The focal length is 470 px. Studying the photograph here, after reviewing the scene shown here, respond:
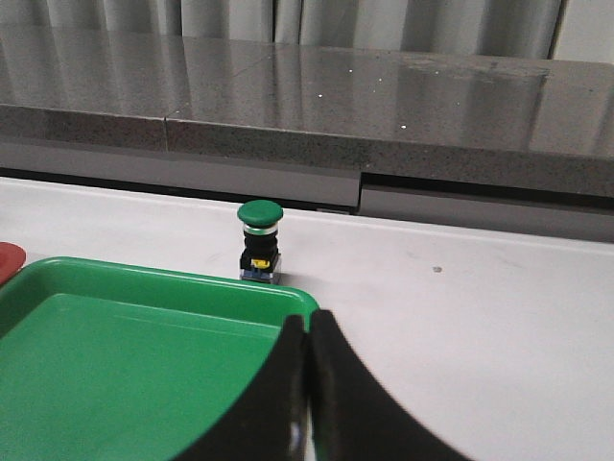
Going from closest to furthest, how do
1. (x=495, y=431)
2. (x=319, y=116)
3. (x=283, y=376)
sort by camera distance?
(x=283, y=376), (x=495, y=431), (x=319, y=116)

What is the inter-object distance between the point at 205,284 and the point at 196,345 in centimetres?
5.0

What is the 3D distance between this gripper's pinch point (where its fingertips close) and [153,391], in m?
0.242

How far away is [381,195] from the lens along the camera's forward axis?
0.542 meters

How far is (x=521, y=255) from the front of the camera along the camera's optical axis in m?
0.486

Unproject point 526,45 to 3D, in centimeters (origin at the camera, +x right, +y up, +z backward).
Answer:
(46.9, 36.6, -100.6)

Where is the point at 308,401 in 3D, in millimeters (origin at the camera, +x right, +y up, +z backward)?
(1, -33, -87)

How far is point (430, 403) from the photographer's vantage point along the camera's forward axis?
1.050 feet

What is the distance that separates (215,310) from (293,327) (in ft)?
0.971

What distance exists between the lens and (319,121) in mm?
548

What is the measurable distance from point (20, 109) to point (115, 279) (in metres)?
0.293

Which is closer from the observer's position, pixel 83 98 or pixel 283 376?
pixel 283 376

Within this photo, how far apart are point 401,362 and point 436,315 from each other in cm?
6.7

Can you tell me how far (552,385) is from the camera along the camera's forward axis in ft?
1.108

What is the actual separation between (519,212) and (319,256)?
23.0 centimetres

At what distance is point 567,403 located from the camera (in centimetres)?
32.4

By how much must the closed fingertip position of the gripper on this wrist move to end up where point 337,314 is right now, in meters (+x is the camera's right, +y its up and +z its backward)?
(0.025, -0.048, -0.281)

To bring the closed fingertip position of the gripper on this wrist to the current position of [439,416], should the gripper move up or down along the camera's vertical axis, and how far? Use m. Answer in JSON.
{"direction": "down", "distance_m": 0.097}

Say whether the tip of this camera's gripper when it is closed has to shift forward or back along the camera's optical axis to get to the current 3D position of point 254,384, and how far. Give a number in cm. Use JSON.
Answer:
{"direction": "back", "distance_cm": 3.5}

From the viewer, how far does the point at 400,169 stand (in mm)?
507

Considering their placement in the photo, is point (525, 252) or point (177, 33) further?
point (177, 33)

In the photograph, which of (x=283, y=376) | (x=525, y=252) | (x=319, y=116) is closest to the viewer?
(x=283, y=376)

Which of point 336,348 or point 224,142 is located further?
point 224,142

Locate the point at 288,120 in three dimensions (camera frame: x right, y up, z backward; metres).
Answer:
(-0.018, 0.114, -0.548)

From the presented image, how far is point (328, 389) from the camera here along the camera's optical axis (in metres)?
0.079

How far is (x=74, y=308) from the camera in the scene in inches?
15.36

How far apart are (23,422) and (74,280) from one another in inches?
5.29
